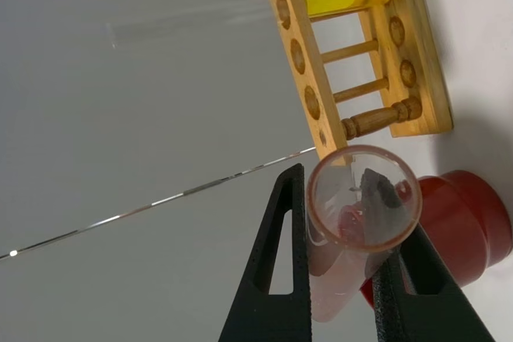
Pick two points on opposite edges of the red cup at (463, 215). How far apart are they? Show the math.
True size ≈ 6.5 cm
Edge pixels: (439, 176), (492, 264)
Size in pixels = √((492 − 439)² + (264 − 176)²) = 103 px
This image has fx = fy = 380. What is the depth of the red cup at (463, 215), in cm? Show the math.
Distance from the camera = focal length × true size / size in pixels = 380 × 6.5 / 103 = 24.0 cm
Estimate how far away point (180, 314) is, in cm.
44.0
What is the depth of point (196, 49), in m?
0.411
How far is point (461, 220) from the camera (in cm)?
22.7
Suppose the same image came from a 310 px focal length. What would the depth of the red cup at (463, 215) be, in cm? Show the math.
Distance from the camera = focal length × true size / size in pixels = 310 × 6.5 / 103 = 19.6 cm
